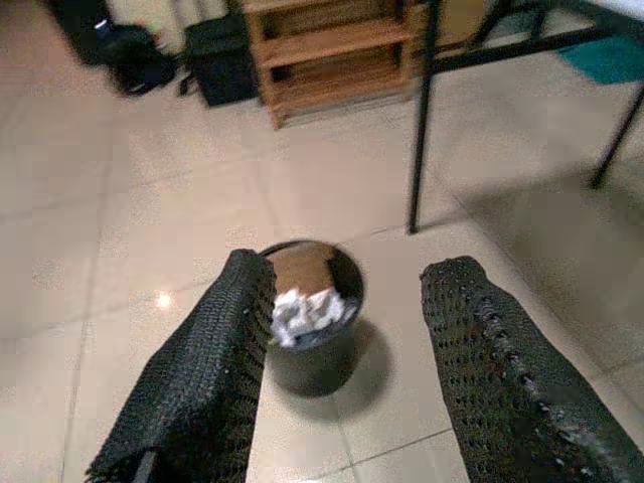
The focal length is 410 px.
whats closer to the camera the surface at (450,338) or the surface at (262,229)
the surface at (450,338)
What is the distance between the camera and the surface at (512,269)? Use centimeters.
about 97 cm
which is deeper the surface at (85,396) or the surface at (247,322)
the surface at (85,396)
